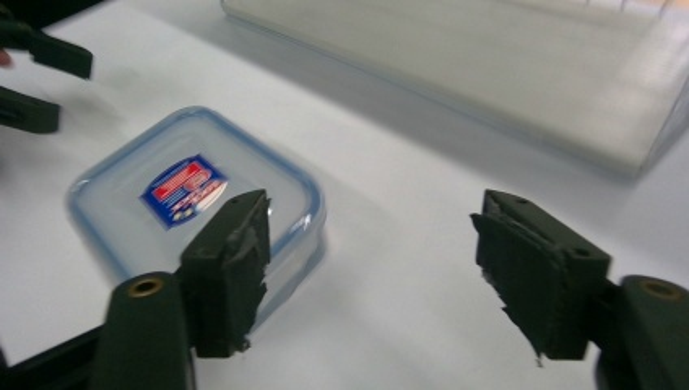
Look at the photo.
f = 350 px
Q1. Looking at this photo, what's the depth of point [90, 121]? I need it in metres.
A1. around 0.303 m

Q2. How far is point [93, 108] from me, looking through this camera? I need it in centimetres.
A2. around 31.4 cm

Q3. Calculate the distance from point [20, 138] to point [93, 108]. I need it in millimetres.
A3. around 61 mm

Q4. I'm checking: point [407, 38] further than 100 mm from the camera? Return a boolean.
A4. true

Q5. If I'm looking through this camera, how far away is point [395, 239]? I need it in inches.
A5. around 8.0 in

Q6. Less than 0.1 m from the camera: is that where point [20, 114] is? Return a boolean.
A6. false

